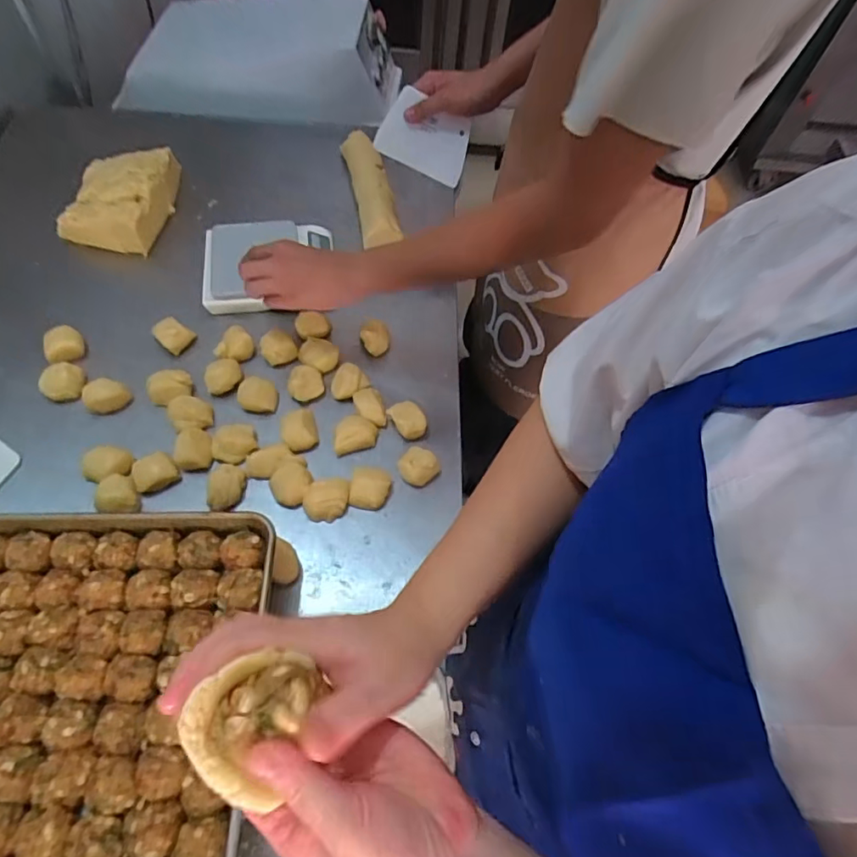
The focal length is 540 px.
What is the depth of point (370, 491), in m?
0.629
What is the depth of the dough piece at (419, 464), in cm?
67.2
